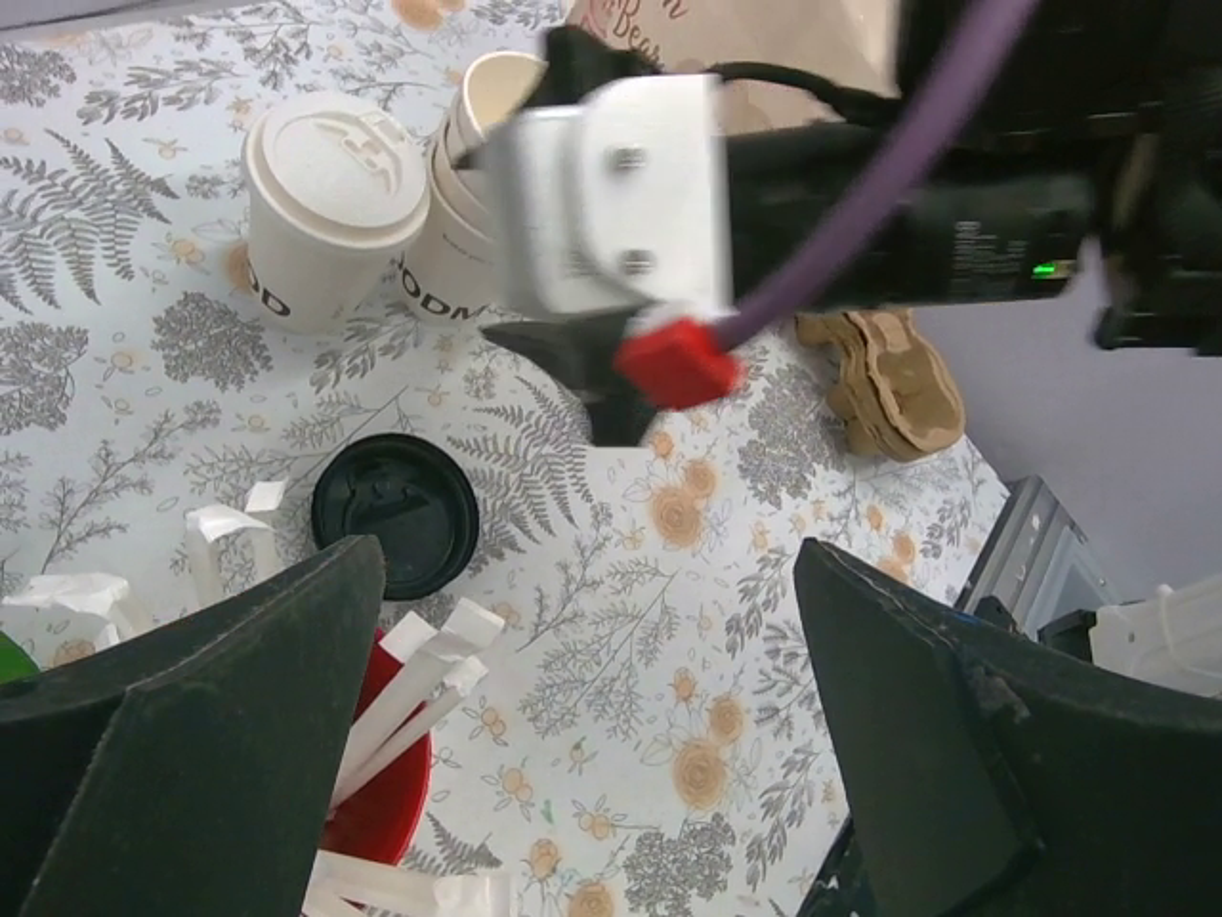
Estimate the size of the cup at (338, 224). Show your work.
Physical size: about 12.1 cm
Opposite edges: (331, 92), (344, 320)
Apparent size = sqrt((344 - 331)^2 + (320 - 92)^2) = 228 px
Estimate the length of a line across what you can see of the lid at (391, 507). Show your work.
Physical size: about 9.3 cm
Opposite edges: (332, 461), (466, 565)
Apparent size = sqrt((466 - 332)^2 + (565 - 461)^2) = 170 px
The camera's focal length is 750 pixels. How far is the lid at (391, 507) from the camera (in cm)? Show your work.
Distance from the camera = focal length * physical size / apparent size = 750 * 9.3 / 170 = 41.0 cm
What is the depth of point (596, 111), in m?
0.143
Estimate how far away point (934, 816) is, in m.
0.089
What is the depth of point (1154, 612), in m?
0.465
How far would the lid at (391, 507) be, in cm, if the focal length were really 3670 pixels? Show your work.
Distance from the camera = focal length * physical size / apparent size = 3670 * 9.3 / 170 = 200.8 cm
